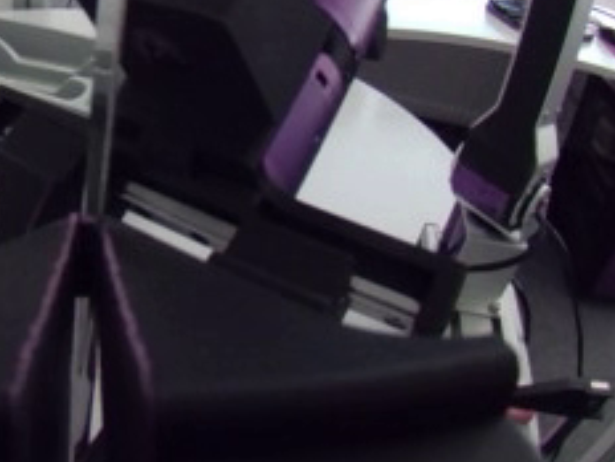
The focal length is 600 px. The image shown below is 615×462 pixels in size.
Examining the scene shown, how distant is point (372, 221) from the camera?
643mm

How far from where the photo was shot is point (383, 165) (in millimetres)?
741

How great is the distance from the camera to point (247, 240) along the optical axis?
0.497 ft

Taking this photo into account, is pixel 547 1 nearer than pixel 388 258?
No

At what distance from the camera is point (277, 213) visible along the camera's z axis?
6.29 inches

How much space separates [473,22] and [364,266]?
140.2 centimetres

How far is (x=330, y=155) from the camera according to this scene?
2.417 feet

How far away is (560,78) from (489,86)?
1.992 m

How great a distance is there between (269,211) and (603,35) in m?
1.804

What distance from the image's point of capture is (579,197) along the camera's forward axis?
2.097 metres

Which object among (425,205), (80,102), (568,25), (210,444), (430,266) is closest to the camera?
(210,444)

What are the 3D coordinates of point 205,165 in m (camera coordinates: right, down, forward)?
(-0.027, -0.017, 0.155)

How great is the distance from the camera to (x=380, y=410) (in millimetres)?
49

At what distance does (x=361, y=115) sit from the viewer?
843 millimetres

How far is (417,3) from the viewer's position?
143.6cm

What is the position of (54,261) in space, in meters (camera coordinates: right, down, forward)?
(-0.032, 0.005, 0.072)

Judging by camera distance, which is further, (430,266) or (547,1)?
(547,1)

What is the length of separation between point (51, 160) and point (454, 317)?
404mm

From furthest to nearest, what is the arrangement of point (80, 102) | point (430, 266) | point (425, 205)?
point (425, 205), point (80, 102), point (430, 266)

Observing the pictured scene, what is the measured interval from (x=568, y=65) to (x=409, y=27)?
0.871 meters

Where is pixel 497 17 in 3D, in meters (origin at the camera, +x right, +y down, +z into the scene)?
(0.538, -0.518, 1.494)

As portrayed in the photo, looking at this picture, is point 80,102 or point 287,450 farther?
point 80,102

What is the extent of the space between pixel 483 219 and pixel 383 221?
0.172 m
